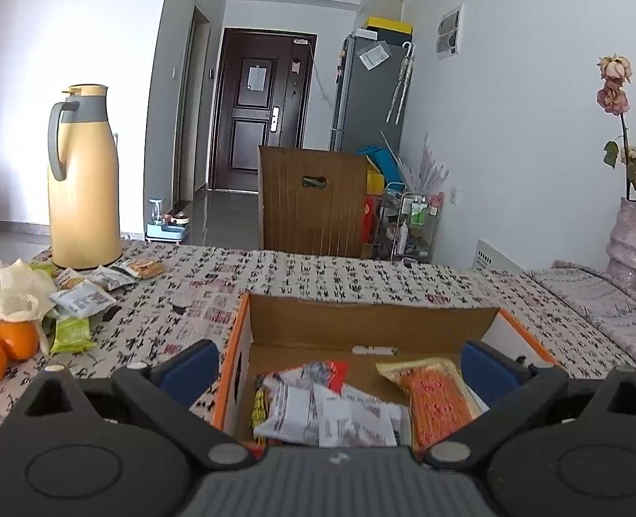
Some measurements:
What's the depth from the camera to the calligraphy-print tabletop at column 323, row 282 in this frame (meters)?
Close to 0.653 meters.
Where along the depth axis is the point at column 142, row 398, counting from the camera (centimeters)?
It's about 7.7 centimeters away.
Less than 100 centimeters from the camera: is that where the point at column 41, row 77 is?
no
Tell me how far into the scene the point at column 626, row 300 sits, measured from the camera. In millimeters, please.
It's roughly 633 millimeters from the lens.
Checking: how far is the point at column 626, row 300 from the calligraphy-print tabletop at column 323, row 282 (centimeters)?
Just about 66.8 centimeters.
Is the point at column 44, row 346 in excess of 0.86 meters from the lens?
no
